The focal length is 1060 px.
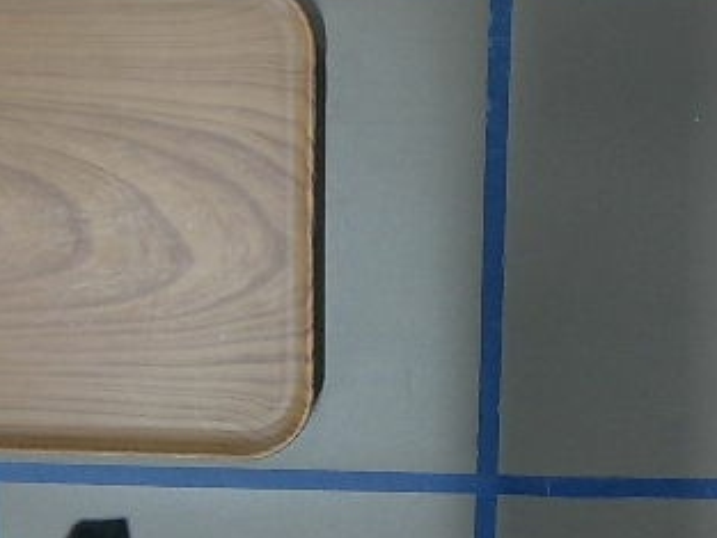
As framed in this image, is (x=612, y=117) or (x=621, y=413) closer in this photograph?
(x=612, y=117)

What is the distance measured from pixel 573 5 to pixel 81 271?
0.25 meters

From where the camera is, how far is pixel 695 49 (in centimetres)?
45.7

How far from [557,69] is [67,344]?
25.9cm

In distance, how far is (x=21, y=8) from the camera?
0.47 meters

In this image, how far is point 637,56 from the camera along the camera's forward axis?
0.46 meters

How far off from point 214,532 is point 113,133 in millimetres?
197

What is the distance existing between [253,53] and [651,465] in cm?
26.5

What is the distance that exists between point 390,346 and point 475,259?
0.06 meters

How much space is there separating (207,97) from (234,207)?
0.05 m

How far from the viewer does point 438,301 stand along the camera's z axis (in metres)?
0.49

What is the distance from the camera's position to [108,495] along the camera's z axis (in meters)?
0.52

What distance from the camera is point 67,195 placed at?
48.6cm

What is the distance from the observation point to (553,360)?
19.53 inches

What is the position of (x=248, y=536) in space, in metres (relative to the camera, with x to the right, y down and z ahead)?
(-0.053, 0.128, 0.526)

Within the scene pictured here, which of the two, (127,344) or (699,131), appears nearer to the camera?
(699,131)

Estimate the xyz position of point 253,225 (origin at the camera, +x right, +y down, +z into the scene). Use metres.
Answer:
(-0.048, -0.020, 0.486)

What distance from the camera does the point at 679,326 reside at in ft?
1.60

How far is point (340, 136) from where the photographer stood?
0.47m

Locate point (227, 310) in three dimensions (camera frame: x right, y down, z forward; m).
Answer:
(-0.060, 0.019, 0.497)
